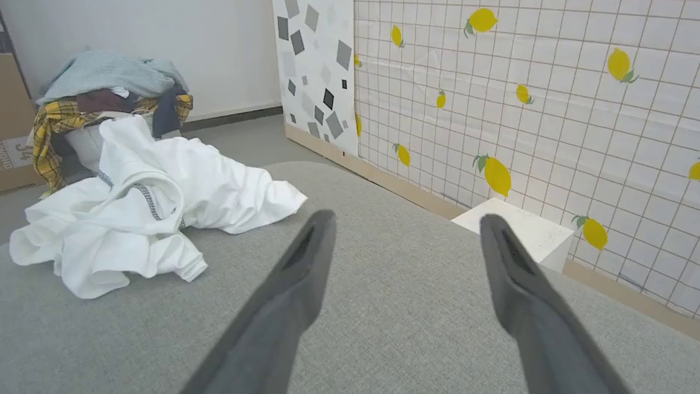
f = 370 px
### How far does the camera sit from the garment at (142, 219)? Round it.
Looks like 35 cm.

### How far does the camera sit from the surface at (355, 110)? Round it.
Looks like 127 cm.

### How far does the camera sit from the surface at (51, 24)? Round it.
Looks like 141 cm.

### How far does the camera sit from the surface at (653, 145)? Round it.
Looks like 60 cm.

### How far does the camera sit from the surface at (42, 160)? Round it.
Looks like 125 cm.

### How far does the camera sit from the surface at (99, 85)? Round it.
Looks like 122 cm.

